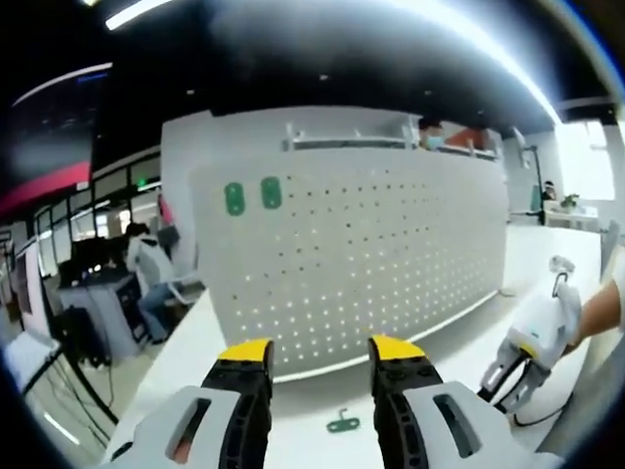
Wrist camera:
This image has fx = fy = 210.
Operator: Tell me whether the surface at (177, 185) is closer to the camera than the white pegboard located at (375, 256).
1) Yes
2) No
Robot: 2)
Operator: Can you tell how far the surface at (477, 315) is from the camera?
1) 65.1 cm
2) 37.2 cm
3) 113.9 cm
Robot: 2)
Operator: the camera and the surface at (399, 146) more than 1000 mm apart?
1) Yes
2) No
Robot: 1)
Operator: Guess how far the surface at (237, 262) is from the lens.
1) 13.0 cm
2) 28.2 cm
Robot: 2)
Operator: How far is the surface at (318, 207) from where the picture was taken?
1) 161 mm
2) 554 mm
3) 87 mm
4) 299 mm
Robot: 4)
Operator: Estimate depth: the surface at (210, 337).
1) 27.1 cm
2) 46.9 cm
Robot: 2)
